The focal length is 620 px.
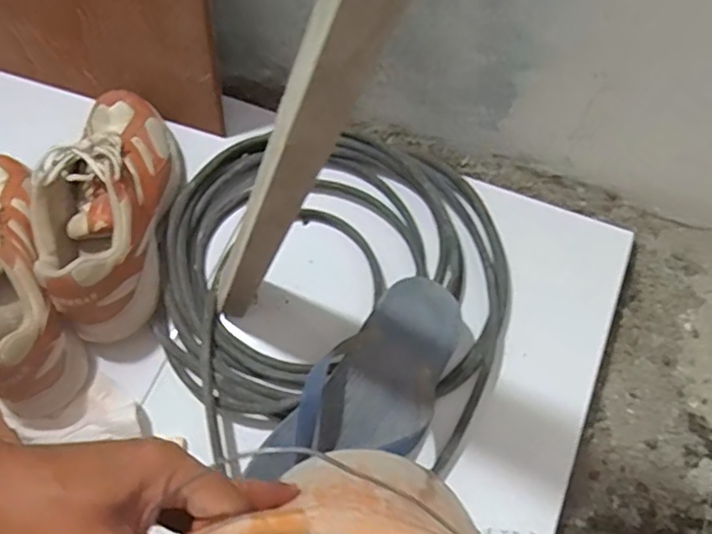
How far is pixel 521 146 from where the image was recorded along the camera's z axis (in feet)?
2.254

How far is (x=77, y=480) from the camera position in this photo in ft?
0.916

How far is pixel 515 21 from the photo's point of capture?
535mm

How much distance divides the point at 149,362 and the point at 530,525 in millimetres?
398

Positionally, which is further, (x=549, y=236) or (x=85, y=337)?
(x=549, y=236)

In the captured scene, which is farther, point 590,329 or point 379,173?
point 379,173

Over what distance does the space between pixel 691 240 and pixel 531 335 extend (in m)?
0.222

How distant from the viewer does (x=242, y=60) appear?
737mm

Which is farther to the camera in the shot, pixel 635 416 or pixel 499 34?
pixel 635 416

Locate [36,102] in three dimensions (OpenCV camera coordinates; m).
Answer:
(-0.403, -0.208, 0.766)

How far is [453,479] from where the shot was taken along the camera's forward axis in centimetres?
57.5

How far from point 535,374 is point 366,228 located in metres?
0.223

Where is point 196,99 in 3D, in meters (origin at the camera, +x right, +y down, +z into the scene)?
(-0.178, -0.187, 0.684)

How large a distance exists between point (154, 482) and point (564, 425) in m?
0.421

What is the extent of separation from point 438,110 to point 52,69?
0.482m

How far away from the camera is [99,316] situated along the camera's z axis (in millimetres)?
566

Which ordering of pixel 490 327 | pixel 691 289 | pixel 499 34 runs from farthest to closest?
pixel 691 289
pixel 490 327
pixel 499 34

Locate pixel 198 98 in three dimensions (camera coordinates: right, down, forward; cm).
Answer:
(-17.6, -18.8, 68.2)

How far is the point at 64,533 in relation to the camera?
263mm

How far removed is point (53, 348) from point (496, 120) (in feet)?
1.614

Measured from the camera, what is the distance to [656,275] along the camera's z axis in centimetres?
68.4

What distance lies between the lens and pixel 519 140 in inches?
26.71

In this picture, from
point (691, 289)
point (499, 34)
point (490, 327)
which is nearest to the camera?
point (499, 34)
